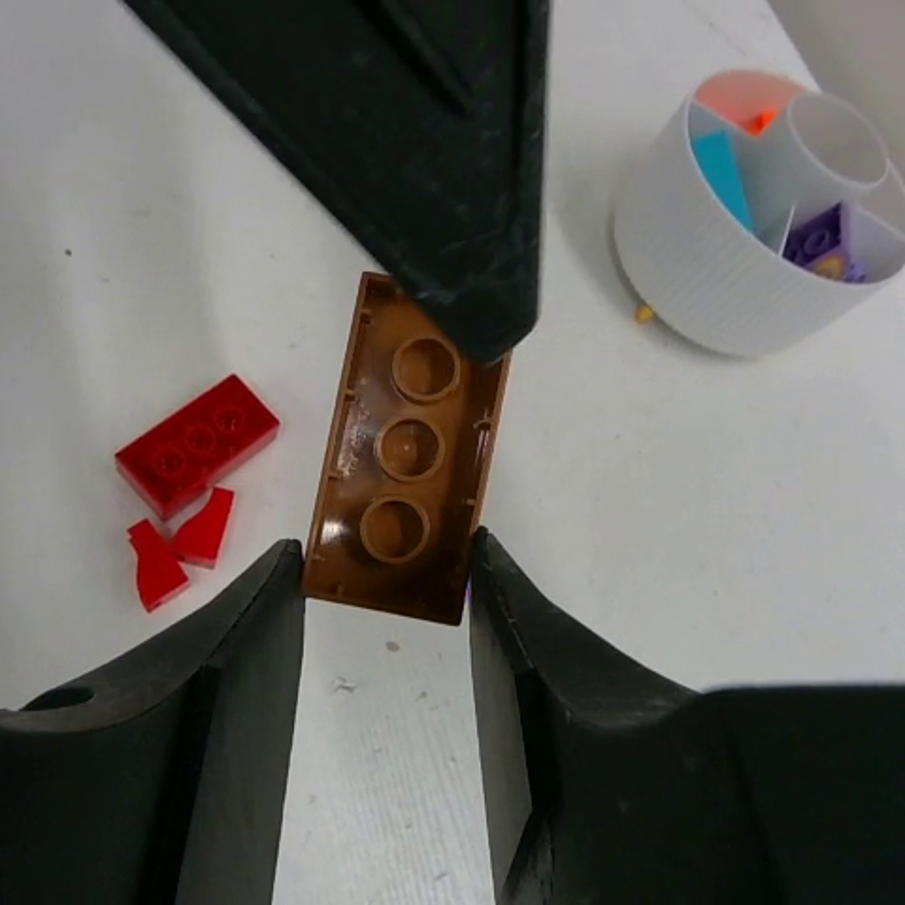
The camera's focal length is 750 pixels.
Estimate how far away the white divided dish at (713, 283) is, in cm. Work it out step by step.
True size ≈ 13.5 cm
Edges: (667, 123), (851, 307)
Apparent size = sqrt((851 - 667)^2 + (307 - 123)^2) = 260 px
Distance from the camera = focal length * true size / apparent size = 750 * 13.5 / 260 = 38.9 cm
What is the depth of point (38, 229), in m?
0.35
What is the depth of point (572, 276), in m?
0.44
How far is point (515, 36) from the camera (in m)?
0.09
